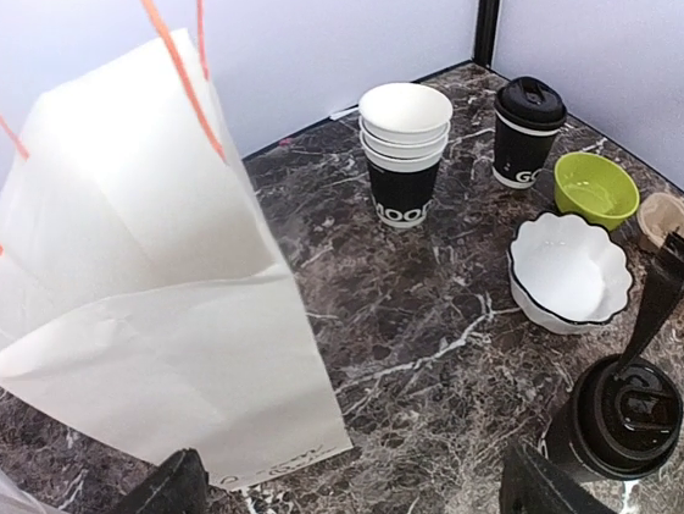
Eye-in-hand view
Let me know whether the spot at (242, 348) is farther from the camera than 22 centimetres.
no
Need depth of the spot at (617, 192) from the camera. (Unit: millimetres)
444
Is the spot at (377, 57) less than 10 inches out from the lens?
no
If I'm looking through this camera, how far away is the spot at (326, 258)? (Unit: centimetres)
45.4
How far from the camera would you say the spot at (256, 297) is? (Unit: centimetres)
12.3
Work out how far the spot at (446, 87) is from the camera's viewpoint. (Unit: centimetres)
65.7
